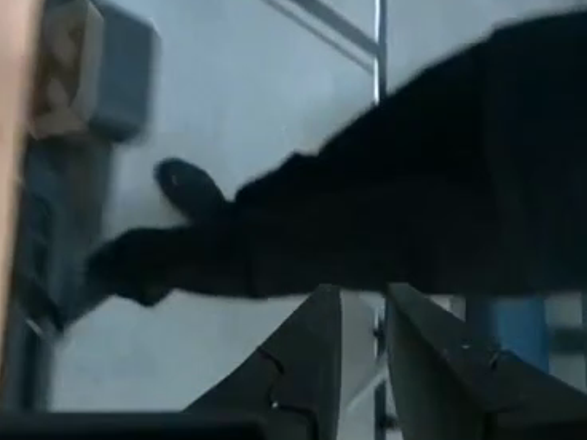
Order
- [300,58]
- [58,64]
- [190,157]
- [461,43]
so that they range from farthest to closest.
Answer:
[461,43], [300,58], [190,157], [58,64]

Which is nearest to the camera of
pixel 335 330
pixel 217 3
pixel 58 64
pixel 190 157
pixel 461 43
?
pixel 335 330

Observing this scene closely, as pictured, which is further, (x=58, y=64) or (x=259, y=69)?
(x=259, y=69)

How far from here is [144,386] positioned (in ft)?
3.771

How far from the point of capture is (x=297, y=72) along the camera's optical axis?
165.2cm

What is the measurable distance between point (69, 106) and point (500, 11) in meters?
3.479

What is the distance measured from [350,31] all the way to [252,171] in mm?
773

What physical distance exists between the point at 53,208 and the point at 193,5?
129.6cm

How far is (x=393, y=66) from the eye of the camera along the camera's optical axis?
2108 mm

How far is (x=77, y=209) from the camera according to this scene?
19.6cm

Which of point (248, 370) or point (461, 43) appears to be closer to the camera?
point (248, 370)

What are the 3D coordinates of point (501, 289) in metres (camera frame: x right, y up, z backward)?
(0.261, -0.087, -0.632)

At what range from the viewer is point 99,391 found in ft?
3.528

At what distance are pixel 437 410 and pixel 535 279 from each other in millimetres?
590

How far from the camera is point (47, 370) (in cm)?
21.0

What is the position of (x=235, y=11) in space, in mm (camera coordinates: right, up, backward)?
(-163, 591, -1475)

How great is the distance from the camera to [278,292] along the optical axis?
88.8 cm

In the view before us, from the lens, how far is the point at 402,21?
219.8 centimetres

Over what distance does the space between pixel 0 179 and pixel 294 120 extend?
4.746 feet

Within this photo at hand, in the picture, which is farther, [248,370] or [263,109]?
[263,109]

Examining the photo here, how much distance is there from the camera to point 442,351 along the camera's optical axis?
0.239 feet

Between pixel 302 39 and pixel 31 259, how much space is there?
5.265 ft

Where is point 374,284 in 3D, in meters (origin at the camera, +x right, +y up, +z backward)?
(0.121, -0.096, -0.763)
